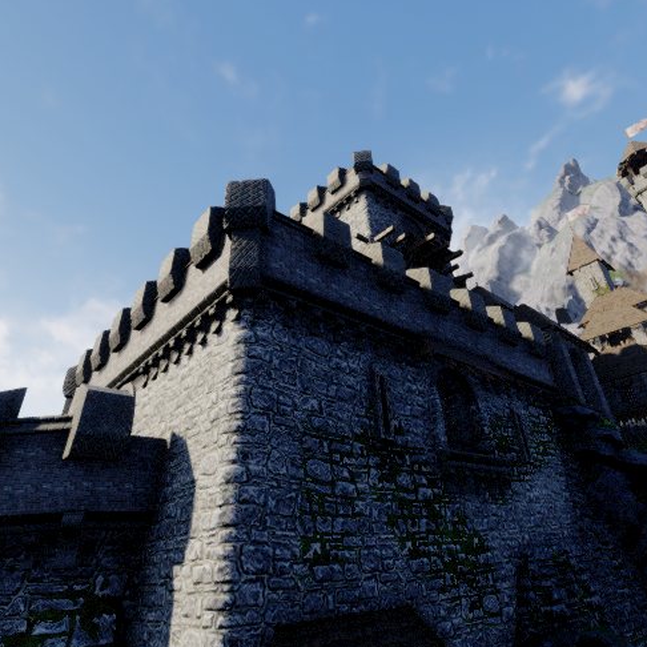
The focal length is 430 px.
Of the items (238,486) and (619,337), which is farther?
(619,337)

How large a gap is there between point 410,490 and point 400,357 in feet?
15.0

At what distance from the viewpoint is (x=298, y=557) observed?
10.7m

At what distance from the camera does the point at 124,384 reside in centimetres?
1935

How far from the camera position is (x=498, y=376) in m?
18.2

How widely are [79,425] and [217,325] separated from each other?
14.9 ft

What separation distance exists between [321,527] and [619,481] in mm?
19255

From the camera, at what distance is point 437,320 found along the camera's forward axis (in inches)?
721

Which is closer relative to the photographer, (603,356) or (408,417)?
(408,417)

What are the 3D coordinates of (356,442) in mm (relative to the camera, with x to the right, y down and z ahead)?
(1005, 3569, 13249)

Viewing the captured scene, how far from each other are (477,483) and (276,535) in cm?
880

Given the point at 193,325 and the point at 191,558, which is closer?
the point at 191,558

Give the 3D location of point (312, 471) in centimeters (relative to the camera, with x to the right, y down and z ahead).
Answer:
(-29, 395, 1185)

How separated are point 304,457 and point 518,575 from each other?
33.4 ft

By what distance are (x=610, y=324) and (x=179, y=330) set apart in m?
42.2

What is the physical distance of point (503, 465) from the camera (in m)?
17.2

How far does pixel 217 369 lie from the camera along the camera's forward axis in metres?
12.6

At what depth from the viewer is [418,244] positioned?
29.4m

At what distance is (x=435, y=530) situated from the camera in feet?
46.1

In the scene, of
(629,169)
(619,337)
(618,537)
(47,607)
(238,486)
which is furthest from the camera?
(629,169)

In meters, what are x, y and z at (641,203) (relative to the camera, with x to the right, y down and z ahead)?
(49.92, -19.02, 63.82)

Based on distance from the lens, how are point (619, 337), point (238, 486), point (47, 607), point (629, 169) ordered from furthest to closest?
point (629, 169) → point (619, 337) → point (47, 607) → point (238, 486)

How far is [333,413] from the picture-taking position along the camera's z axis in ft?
43.0
